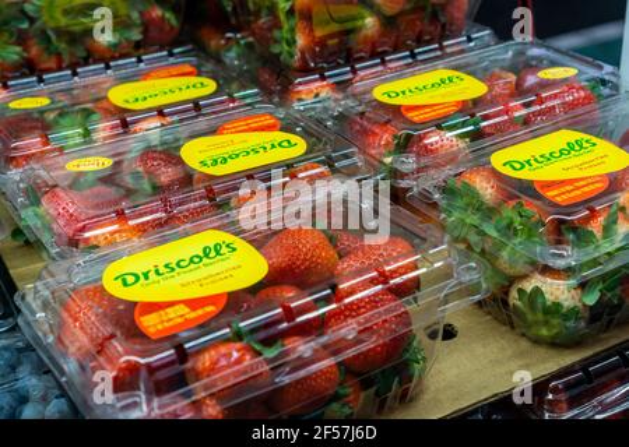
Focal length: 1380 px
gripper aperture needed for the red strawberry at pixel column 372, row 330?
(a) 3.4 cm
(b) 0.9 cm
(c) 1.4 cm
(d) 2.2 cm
(a)
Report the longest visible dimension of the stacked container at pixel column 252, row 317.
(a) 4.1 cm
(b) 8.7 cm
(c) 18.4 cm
(c)
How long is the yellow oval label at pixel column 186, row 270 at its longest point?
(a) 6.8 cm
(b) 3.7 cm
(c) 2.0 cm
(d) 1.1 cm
(a)
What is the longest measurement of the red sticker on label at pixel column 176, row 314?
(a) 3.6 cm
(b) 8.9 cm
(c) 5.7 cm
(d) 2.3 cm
(a)
